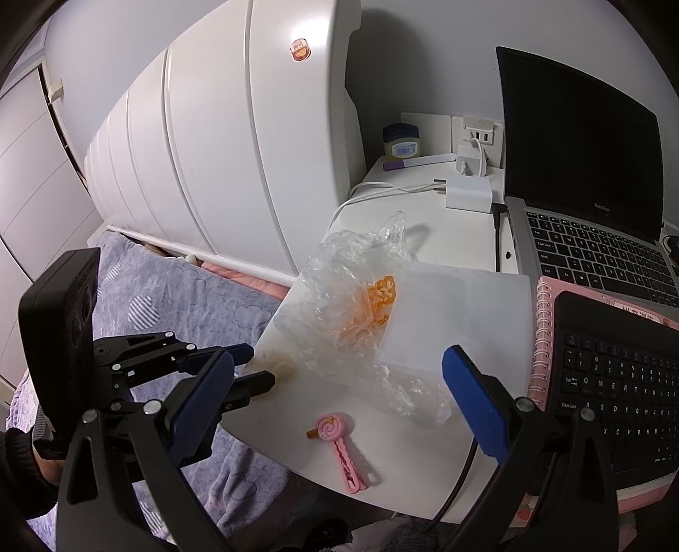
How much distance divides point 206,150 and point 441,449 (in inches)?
19.46

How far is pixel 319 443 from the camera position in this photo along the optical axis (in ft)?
0.482

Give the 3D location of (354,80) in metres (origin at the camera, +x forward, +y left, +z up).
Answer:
(0.336, -0.029, 0.330)

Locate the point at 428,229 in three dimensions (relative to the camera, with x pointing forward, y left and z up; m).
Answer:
(0.263, -0.098, 0.056)

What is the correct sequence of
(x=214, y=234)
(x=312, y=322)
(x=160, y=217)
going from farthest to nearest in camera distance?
(x=160, y=217) > (x=214, y=234) > (x=312, y=322)

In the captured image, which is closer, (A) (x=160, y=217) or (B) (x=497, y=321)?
(B) (x=497, y=321)

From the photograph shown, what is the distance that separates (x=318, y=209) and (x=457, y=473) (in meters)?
0.333

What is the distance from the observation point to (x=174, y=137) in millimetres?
378

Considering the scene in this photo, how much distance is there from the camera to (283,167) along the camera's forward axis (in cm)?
32.2

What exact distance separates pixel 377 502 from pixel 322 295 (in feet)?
0.551

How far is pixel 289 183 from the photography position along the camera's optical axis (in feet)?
1.105

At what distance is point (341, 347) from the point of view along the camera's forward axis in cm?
18.7

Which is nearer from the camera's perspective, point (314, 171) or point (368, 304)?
point (368, 304)

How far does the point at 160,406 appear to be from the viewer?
0.205 feet

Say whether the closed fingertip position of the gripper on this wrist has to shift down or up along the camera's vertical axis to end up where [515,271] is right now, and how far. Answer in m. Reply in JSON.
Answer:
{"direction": "up", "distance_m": 0.045}

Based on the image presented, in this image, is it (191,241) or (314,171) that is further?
(191,241)

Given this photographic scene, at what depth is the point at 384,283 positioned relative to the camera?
0.663 ft

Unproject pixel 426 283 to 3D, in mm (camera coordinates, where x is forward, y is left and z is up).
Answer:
(199, -71, -2)

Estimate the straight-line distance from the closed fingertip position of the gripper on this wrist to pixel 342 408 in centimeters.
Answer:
5.7

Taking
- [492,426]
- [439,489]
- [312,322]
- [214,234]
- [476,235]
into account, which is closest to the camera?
[492,426]

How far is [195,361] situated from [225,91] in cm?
35.9

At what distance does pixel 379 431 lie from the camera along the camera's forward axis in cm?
14.4

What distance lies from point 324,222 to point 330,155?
0.100m

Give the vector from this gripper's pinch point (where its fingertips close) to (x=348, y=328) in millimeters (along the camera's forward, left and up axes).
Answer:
(64, -7, 1)

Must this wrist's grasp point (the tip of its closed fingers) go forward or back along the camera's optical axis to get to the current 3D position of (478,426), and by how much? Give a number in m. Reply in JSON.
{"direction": "back", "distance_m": 0.058}

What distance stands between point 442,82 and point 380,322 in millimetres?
371

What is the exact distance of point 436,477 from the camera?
0.381 feet
